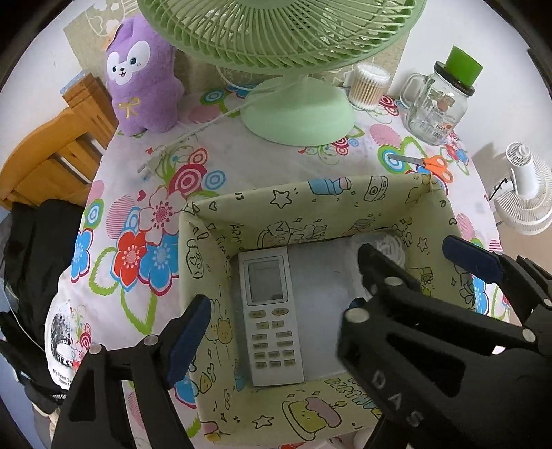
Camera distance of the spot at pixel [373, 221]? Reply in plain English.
The camera sees the spot at pixel [373, 221] at a depth of 174 mm.

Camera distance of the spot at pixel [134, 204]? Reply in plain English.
The camera sees the spot at pixel [134, 204] at a depth of 235 mm.

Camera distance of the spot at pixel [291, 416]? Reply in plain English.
The camera sees the spot at pixel [291, 416] at a depth of 101 mm.

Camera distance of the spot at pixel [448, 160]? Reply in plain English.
The camera sees the spot at pixel [448, 160] at a depth of 263 mm.

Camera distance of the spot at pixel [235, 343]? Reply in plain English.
The camera sees the spot at pixel [235, 343] at a depth of 159 mm.

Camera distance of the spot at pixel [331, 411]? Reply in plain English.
The camera sees the spot at pixel [331, 411] at a depth of 100 mm.

